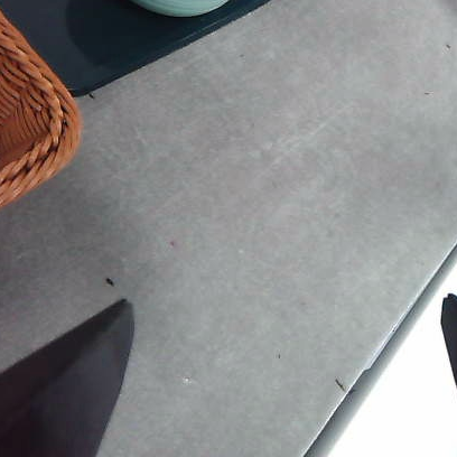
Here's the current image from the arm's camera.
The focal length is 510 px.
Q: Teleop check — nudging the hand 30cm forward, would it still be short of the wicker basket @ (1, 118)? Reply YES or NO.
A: NO
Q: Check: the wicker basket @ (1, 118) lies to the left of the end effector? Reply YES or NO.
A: YES
